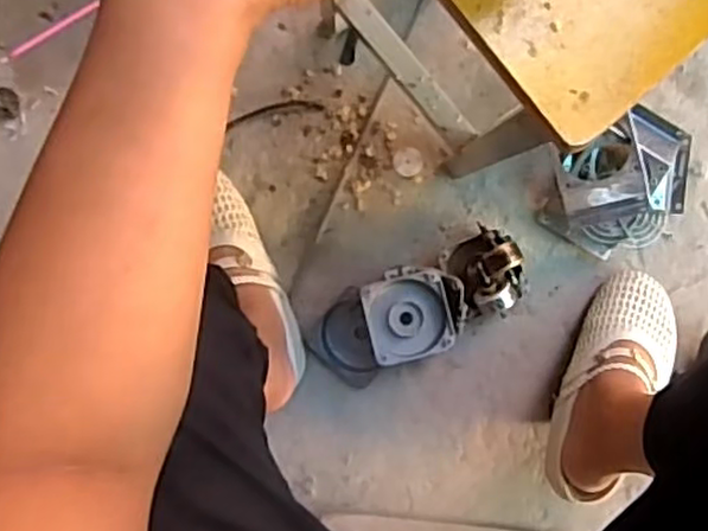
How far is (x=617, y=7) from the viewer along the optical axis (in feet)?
1.323

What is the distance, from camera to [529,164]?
83.7 cm

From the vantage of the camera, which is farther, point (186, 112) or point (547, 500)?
point (547, 500)

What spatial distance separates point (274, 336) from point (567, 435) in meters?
0.306

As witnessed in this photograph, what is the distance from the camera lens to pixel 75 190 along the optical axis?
30.4 cm

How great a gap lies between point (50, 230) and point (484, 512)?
67.5 centimetres

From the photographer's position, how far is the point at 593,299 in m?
0.834

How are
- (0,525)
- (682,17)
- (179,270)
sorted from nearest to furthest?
(0,525)
(179,270)
(682,17)

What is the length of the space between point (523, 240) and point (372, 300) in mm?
186

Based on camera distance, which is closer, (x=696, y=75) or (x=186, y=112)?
(x=186, y=112)

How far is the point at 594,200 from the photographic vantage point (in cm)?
83.6

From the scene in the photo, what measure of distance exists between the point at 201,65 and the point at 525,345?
63.7 cm

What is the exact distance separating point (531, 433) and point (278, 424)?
0.278 meters

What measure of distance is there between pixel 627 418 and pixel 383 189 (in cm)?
34.5

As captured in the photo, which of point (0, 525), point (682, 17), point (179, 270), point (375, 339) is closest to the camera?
point (0, 525)

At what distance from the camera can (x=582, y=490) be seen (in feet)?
2.483

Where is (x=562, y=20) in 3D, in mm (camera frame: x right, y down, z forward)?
(110, -128, 402)

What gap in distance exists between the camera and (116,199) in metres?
0.304

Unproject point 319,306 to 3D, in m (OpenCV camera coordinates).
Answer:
(-0.031, 0.045, 0.868)

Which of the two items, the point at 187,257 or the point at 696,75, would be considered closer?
the point at 187,257

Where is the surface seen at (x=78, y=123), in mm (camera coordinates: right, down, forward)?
(-96, -51, 306)

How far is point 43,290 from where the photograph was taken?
11.96 inches

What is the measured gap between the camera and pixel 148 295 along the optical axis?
1.037 ft
